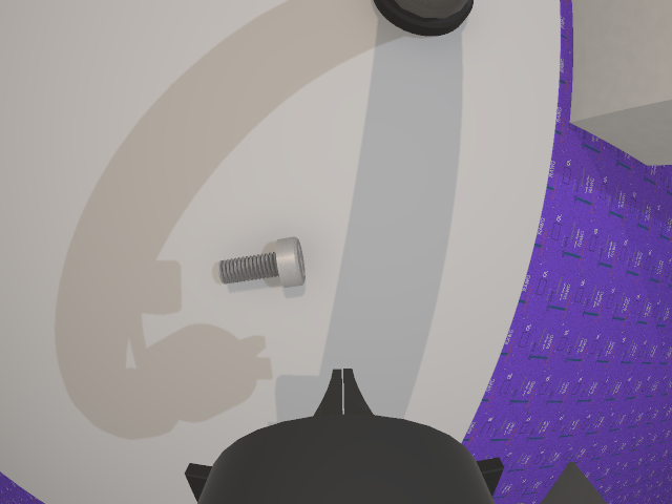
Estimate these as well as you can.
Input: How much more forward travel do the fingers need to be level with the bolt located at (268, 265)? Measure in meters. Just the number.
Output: 0.098
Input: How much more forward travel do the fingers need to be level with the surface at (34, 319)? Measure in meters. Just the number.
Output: 0.118
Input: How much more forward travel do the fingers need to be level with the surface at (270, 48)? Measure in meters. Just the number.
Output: 0.130
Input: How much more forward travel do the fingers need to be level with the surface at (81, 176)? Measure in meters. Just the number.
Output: 0.125
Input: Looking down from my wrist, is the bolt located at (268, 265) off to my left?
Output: Yes.
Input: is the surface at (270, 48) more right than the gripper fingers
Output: No.
